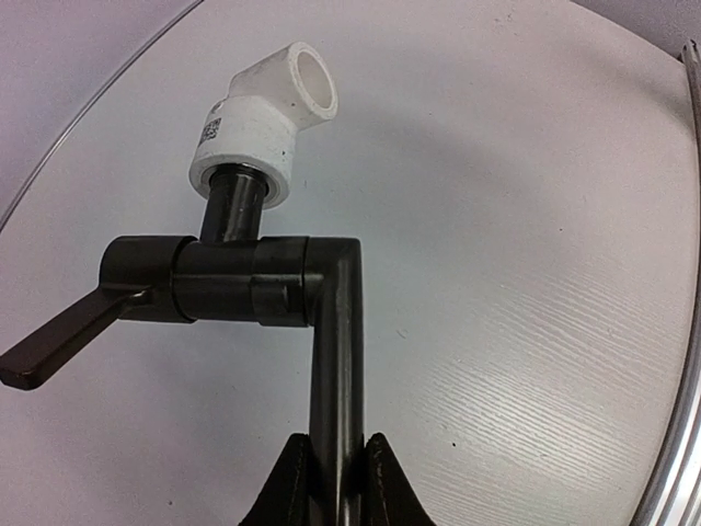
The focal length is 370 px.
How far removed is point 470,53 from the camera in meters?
0.36

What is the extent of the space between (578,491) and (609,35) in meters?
0.56

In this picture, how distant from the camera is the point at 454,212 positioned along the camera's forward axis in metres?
0.29

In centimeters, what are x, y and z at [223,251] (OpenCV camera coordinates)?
(-3.4, -0.1, 10.5)

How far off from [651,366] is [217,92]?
0.49m

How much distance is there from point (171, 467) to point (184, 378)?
7.1cm

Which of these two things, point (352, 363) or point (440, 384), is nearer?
point (352, 363)

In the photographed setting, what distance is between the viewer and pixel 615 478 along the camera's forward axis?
196 millimetres

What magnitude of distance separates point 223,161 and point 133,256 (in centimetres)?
4.2

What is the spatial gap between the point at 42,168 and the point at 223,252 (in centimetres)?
44.1

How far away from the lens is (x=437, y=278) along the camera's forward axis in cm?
26.8

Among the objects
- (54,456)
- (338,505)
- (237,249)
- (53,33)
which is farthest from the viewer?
(53,33)

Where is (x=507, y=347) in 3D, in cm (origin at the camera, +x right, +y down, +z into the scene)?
(11.9, 6.6, 24.4)

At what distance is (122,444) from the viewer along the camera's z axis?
23.6 centimetres

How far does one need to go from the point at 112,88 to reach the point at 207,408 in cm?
41.4

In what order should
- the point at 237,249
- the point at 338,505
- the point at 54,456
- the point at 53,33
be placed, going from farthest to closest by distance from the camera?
1. the point at 53,33
2. the point at 54,456
3. the point at 237,249
4. the point at 338,505

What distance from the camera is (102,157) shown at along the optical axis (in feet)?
1.13

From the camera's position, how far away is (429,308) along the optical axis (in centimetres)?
26.0

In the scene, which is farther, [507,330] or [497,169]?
[497,169]

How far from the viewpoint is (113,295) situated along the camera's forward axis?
0.317 feet

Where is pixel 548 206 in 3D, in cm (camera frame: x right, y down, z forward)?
(17.6, -4.2, 28.2)

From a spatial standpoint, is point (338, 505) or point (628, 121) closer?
point (338, 505)

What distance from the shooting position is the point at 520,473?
21.0 centimetres
